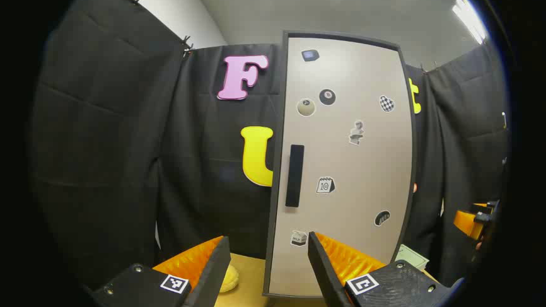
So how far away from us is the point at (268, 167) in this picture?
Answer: Somewhere near 927 mm.
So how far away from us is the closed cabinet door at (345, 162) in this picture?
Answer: Somewhere near 450 mm.
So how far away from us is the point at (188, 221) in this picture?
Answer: Somewhere near 1013 mm.
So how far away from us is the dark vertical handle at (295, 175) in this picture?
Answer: Somewhere near 432 mm.
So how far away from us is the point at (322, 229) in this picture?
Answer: Somewhere near 436 mm.
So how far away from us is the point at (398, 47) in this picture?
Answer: Somewhere near 437 mm.
